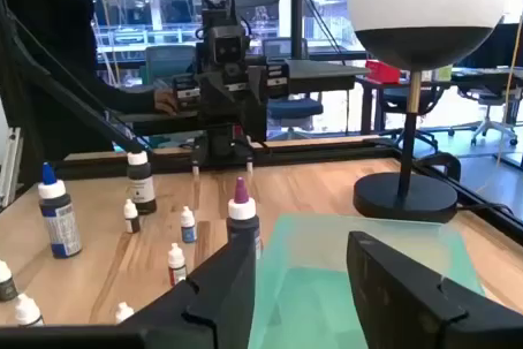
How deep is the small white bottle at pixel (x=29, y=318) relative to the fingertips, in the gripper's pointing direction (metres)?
The small white bottle at pixel (x=29, y=318) is 0.17 m ahead.
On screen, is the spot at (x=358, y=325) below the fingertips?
Yes.
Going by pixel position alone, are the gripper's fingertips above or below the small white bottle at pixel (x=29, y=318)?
In the picture, the gripper's fingertips are above the small white bottle at pixel (x=29, y=318).
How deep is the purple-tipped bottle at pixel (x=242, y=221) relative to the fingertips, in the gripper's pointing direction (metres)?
The purple-tipped bottle at pixel (x=242, y=221) is 0.24 m ahead.
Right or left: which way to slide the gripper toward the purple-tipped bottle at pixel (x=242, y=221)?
My answer: left.
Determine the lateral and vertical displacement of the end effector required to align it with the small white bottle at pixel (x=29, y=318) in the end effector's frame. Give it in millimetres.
Aligning the claw with the small white bottle at pixel (x=29, y=318) in the gripper frame takes 222 mm left and 171 mm down.
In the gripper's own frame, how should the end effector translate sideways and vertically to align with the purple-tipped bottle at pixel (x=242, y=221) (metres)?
The sideways and vertical offset from the gripper's axis to the purple-tipped bottle at pixel (x=242, y=221) is 0.04 m left and 0.11 m down.
